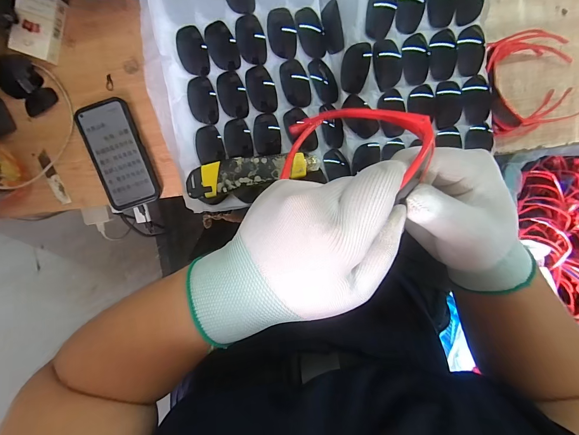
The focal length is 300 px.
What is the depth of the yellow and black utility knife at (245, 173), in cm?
35.4
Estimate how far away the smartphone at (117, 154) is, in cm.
46.7
